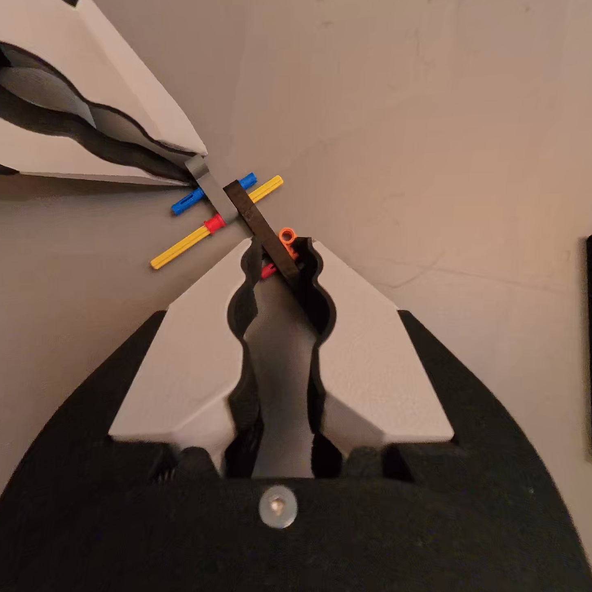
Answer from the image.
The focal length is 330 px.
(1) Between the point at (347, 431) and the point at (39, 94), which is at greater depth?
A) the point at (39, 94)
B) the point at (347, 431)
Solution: A
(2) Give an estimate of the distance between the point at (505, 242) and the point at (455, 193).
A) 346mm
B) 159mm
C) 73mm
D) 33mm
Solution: D
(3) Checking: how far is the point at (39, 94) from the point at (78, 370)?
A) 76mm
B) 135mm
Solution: B
